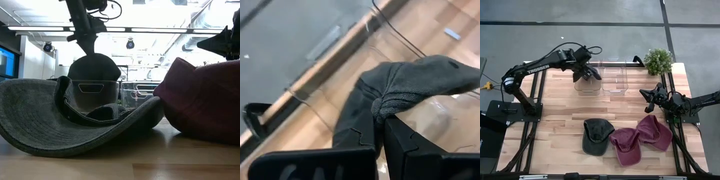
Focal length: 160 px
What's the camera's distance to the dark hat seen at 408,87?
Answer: Approximately 9.4 cm
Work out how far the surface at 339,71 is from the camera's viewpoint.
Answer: Approximately 33.5 cm
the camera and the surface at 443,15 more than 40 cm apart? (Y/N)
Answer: N
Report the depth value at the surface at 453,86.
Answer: Approximately 9.7 cm
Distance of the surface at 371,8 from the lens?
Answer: Approximately 31.5 cm
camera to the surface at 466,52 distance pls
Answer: Approximately 29.6 cm
